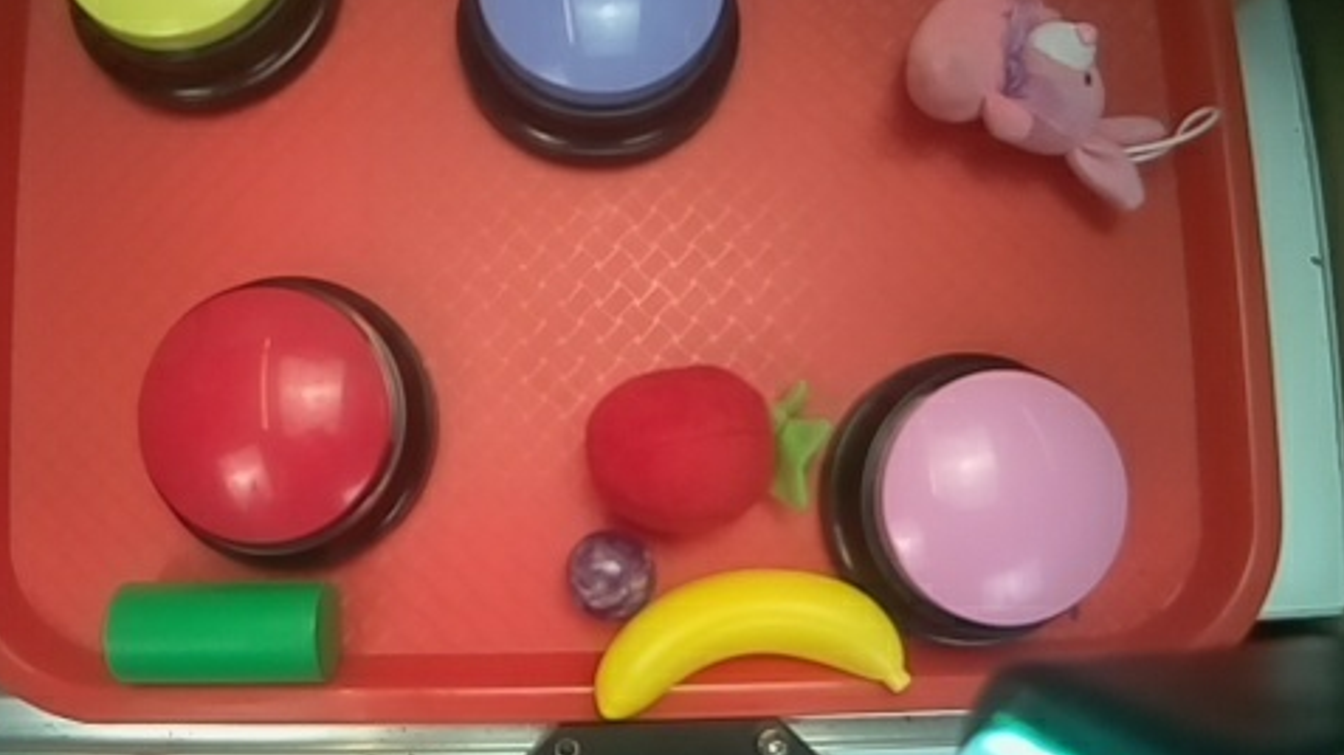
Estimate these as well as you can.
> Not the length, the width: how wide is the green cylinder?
2.7 cm
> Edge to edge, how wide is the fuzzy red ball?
5.0 cm
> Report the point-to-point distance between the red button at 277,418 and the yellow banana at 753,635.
14.0 cm
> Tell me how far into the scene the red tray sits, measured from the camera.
28.4 cm
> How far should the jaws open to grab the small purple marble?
2.4 cm
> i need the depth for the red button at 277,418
24.1 cm
